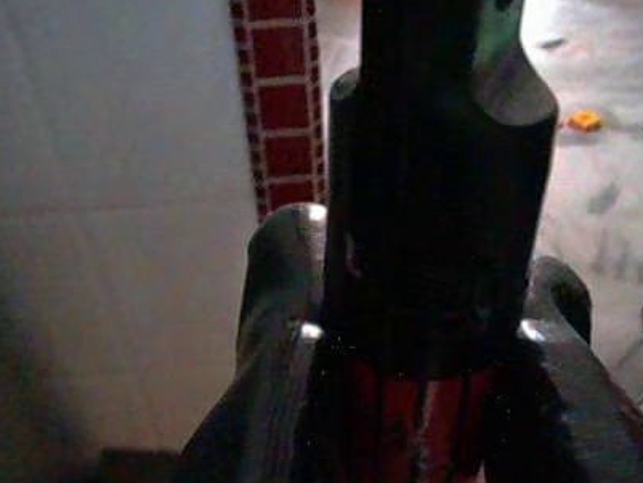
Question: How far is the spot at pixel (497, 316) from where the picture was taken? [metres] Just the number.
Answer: 0.071

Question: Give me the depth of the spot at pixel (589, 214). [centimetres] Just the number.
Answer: 142.0

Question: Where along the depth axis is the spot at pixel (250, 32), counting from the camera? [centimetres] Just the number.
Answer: 54.5

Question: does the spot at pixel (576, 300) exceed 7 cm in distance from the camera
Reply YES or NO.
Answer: YES.

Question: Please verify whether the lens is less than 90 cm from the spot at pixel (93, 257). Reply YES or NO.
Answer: YES.

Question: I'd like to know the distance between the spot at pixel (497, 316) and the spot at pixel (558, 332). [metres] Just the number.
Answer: 0.014

